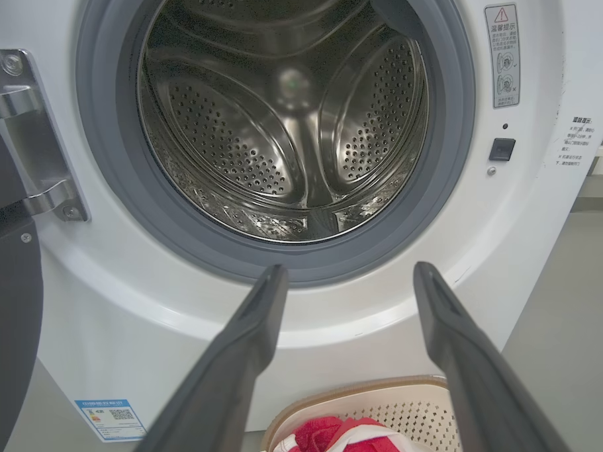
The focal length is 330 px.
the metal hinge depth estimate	271 millimetres
